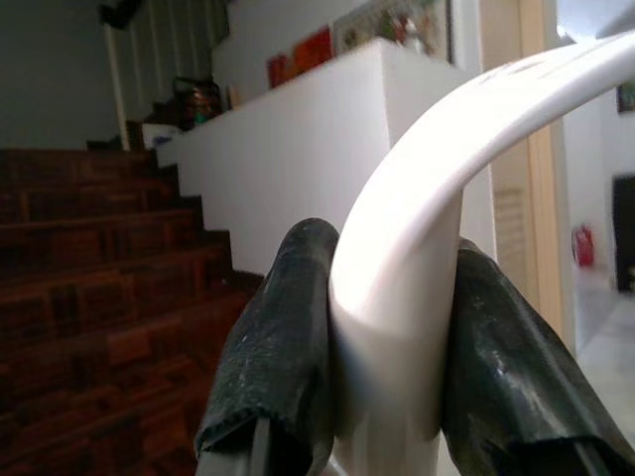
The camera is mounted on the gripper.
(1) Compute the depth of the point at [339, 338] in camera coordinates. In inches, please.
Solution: 2.5
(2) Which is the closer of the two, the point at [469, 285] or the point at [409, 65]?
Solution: point at [469, 285]
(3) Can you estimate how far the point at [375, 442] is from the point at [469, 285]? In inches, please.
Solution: 1.2
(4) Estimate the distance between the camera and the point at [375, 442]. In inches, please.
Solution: 2.6
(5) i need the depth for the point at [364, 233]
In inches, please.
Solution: 2.4
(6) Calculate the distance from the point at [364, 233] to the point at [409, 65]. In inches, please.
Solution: 38.5
